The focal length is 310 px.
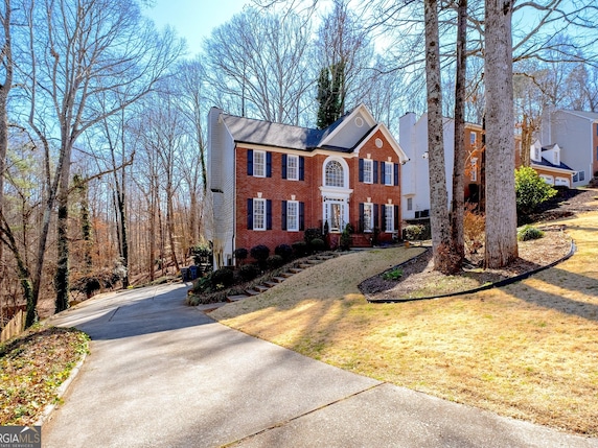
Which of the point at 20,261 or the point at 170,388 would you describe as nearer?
the point at 170,388

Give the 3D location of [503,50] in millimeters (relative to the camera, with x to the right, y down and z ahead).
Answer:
(5137, -4357, 7731)

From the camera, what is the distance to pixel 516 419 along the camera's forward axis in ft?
9.30

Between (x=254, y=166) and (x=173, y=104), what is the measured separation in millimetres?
16590

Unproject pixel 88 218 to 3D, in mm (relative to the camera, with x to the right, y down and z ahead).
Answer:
(-15515, -388, 23680)

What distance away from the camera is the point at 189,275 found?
936 inches

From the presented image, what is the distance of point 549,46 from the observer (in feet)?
32.4

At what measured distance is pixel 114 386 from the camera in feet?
15.0

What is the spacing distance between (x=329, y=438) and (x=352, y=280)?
8064 mm

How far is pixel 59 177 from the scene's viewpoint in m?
12.4

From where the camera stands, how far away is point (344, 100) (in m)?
26.3

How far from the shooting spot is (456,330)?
515cm

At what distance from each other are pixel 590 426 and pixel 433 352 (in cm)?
198

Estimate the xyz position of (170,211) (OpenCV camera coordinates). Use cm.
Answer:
(-1181, -116, 2944)

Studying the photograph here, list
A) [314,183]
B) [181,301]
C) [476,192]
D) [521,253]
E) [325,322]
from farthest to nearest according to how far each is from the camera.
1. [476,192]
2. [314,183]
3. [181,301]
4. [521,253]
5. [325,322]

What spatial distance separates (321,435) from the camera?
283 centimetres

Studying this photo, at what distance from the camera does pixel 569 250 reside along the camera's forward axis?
8.07m

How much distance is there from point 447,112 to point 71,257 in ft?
96.1

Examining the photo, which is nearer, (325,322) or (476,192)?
(325,322)

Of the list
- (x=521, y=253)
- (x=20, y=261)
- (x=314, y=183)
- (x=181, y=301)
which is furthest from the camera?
(x=314, y=183)

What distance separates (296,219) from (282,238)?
1.40m

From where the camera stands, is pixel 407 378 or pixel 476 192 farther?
pixel 476 192

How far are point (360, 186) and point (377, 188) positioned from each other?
4.46 feet
